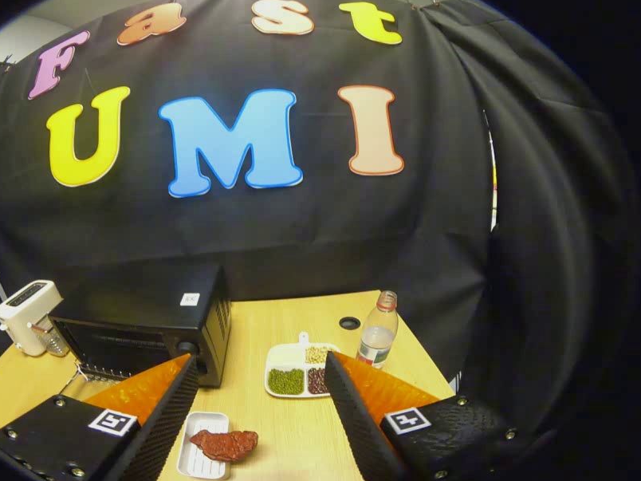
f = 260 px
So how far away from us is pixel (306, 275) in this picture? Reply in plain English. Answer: I'd estimate 0.684 m.
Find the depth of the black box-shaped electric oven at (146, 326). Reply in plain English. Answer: About 0.302 m.
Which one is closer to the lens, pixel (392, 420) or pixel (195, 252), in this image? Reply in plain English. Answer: Pixel (392, 420).
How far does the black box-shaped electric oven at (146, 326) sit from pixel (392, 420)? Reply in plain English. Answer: My estimate is 0.381 m.
